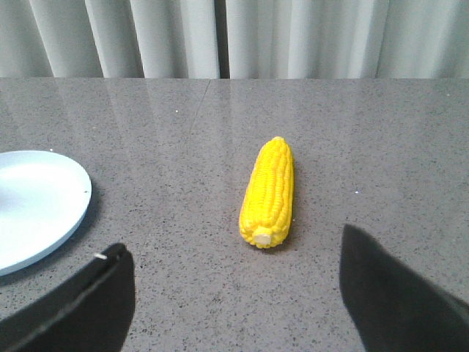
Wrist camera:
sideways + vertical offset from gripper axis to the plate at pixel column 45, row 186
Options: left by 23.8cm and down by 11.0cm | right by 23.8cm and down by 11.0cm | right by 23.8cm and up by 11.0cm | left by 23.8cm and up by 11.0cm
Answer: left by 23.8cm and down by 11.0cm
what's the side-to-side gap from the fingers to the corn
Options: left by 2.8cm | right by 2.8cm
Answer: right by 2.8cm
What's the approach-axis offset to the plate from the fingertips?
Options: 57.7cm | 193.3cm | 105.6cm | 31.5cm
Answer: 31.5cm
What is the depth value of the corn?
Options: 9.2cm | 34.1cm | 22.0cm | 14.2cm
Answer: 34.1cm
